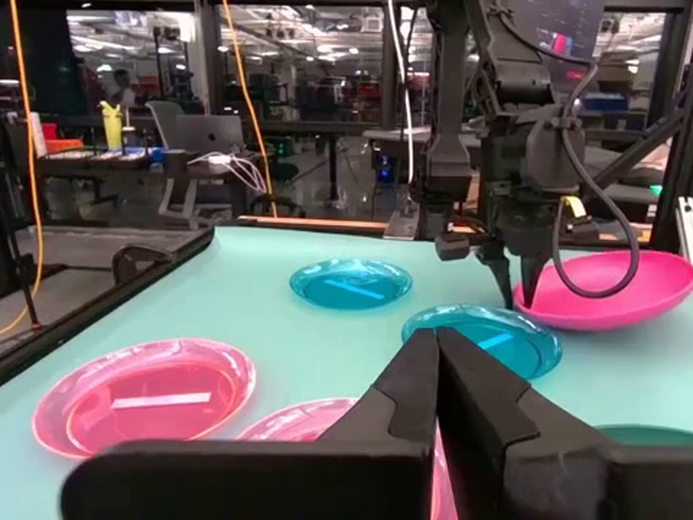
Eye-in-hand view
Prompt: Which of the spot at pixel 185,145 or the spot at pixel 223,491 is the shorter distance from the camera? Return JSON.
Response: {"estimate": "spot at pixel 223,491"}

Prompt: Which one's nearer, the spot at pixel 28,280 or the spot at pixel 93,332? Return JSON.
Response: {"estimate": "spot at pixel 93,332"}

Prompt: How far are the spot at pixel 223,491 and the spot at pixel 491,343 from each other? Answer in millimetres. Return JSON.
Response: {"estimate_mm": 453}

Prompt: Distance of the spot at pixel 2,395 from the lens? Answer in millimetres. Return JSON.
Response: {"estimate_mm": 394}

Prompt: How much distance lies between the spot at pixel 2,395 and the spot at pixel 93,332, point to point? Answer in millimetres. Return JSON.
Response: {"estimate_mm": 107}

Prompt: Is the spot at pixel 491,343 nearer to the point the photo was taken from than the spot at pixel 332,114? Return JSON.
Response: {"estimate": true}

Prompt: What is the distance between the spot at pixel 28,280 and the spot at pixel 185,145, measured point to point? Answer in millimetres. Return JSON.
Response: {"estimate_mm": 1078}

